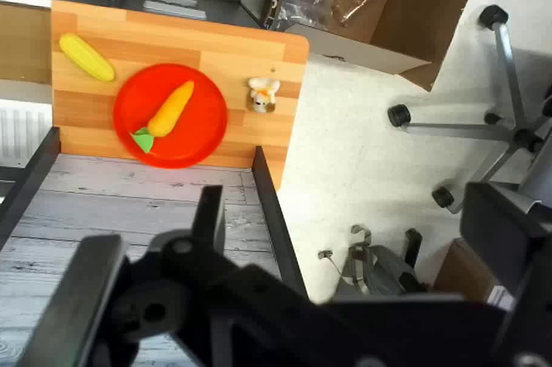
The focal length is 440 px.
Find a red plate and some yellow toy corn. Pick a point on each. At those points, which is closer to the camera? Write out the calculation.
Red plate: at (205, 133), depth ≈ 74.2 cm
Yellow toy corn: at (87, 58), depth ≈ 64.8 cm
Depths: 64.8 < 74.2
Answer: yellow toy corn
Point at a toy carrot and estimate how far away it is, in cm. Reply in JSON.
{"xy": [172, 111], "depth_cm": 68.3}
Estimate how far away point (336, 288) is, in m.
1.636
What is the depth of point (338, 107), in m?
1.342
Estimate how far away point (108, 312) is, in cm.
9.0
